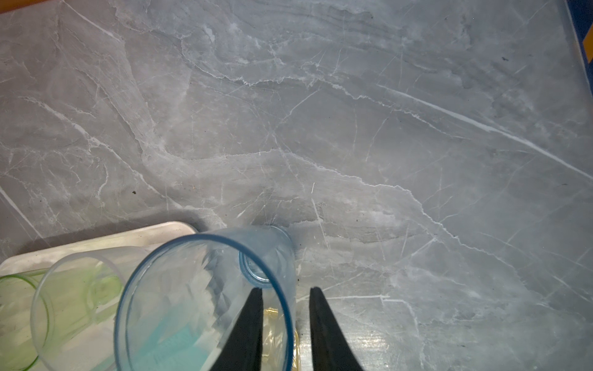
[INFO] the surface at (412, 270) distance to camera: 0.211 m.
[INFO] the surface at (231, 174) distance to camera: 0.242 m.
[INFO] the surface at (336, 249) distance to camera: 0.221 m.
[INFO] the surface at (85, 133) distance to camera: 0.268 m.
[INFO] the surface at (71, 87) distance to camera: 0.276 m.
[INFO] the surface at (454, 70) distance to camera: 0.223 m.
